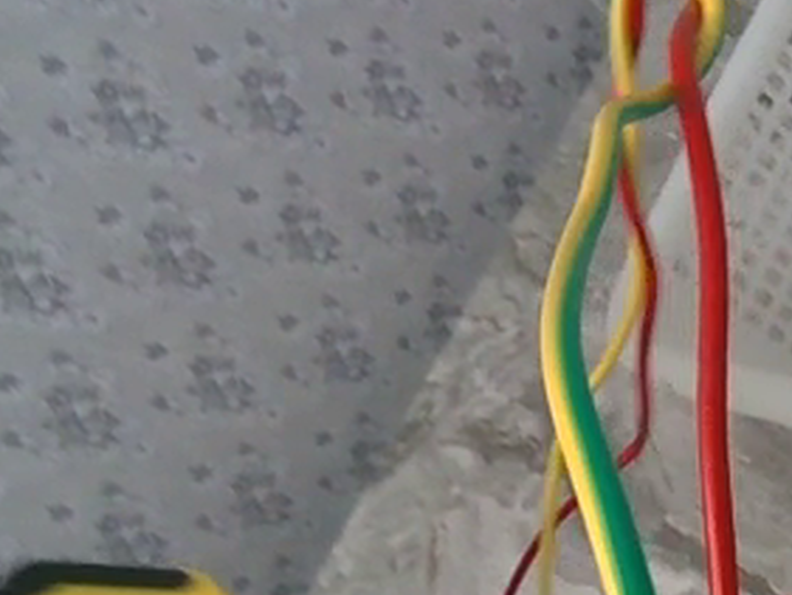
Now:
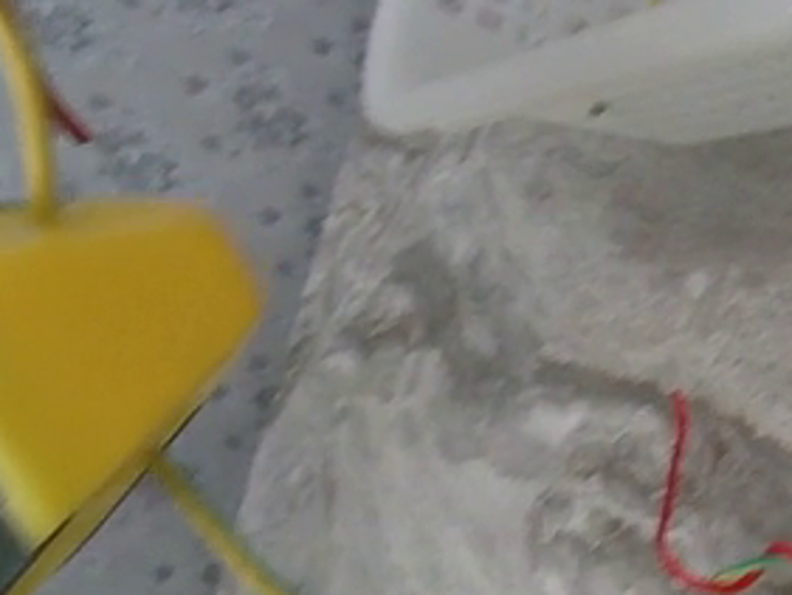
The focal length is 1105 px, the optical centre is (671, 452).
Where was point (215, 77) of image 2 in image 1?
[388, 173]
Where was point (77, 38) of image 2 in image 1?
[289, 124]
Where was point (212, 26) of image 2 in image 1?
[397, 132]
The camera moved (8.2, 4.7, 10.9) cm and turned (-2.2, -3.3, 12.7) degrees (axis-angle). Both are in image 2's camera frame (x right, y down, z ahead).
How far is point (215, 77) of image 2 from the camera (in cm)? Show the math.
Match in image 1: (388, 173)
Lens distortion: small
With the camera's turn undone = (388, 173) rotated by (2.2, 3.3, -12.7) degrees = (394, 194)
Shift in x = 394 - 215 = 179 px
Pixels from centre = 394 - 671 = -277 px
Depth = (focal length × move right - pixels from centre × move ahead) / shift = (1105 × 8.2 - (-277) × 10.9) / 179 = (9061 - (-3019.3)) / 179 = 12080.3 / 179 = 67.5 cm
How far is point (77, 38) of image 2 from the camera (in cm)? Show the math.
Match in image 1: (289, 124)
Lens distortion: too large to triangulate
Depth by eye ≈ 61.6 cm
